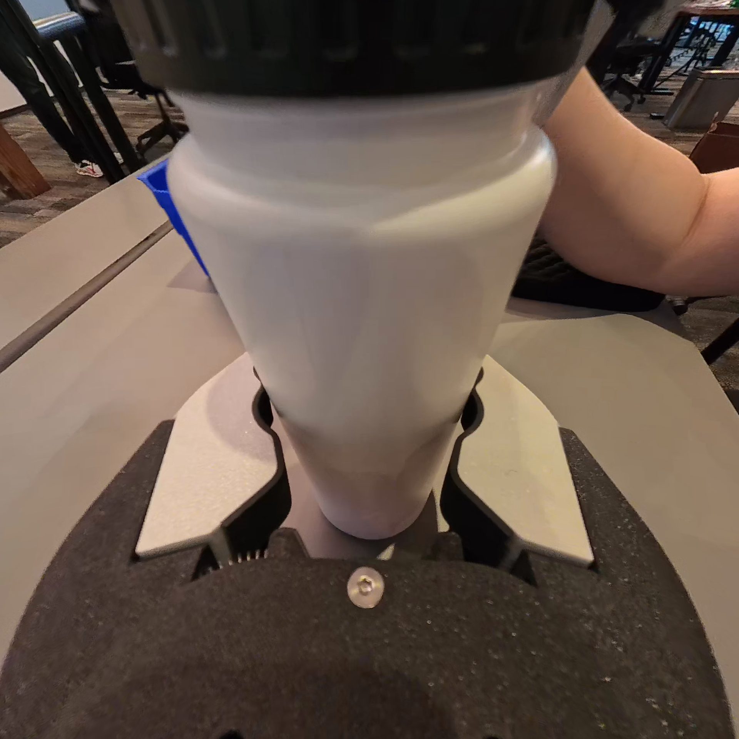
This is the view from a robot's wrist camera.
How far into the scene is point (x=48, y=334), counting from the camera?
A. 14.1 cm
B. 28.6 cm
B

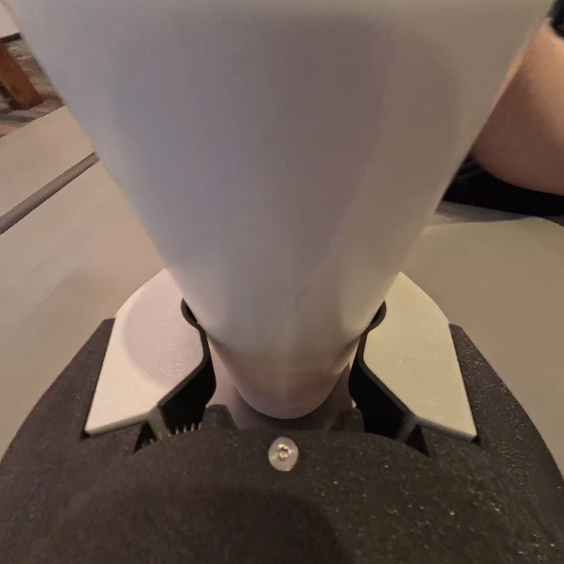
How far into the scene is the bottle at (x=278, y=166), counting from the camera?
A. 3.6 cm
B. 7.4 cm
A

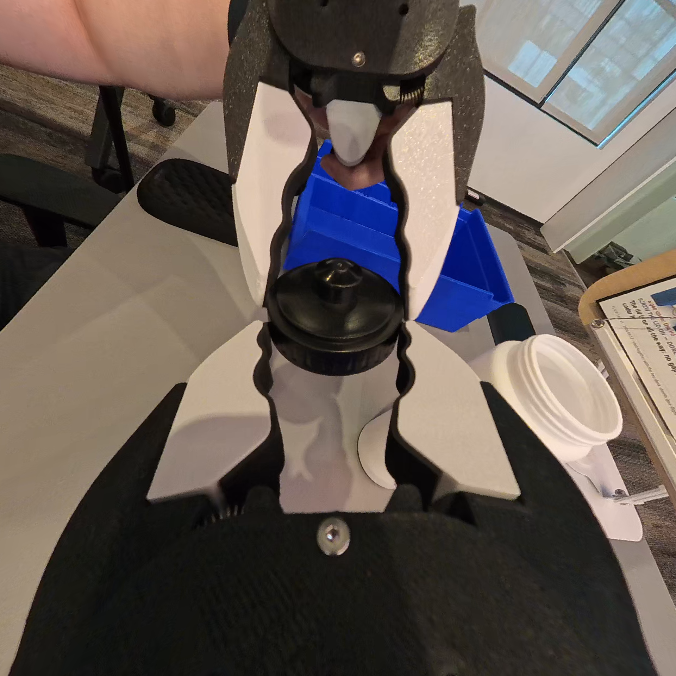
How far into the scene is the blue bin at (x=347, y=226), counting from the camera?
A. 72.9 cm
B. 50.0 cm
B

